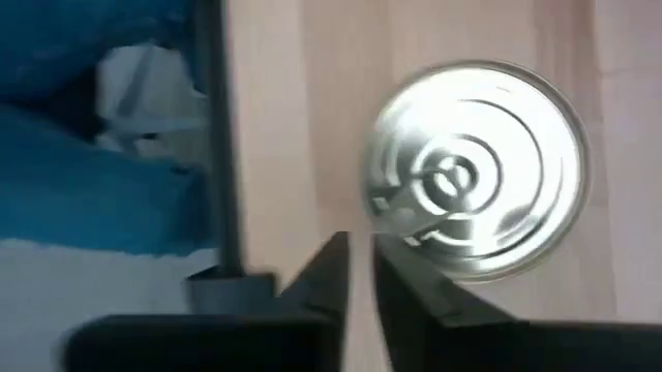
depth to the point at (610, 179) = 15.5 cm
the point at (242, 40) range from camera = 20.3 cm
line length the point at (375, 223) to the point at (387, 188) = 2.0 cm
